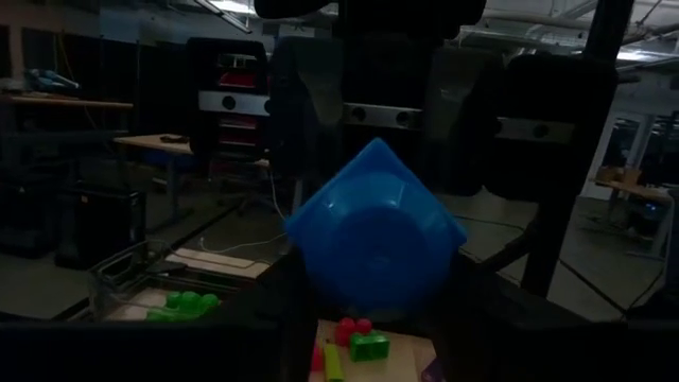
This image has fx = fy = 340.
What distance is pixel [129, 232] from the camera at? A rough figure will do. 215 cm
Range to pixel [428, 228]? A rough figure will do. 8 cm
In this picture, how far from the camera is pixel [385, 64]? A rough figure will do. 15 cm
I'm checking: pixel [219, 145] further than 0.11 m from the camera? yep
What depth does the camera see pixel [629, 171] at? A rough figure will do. 435 cm
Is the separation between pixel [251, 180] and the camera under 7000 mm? yep
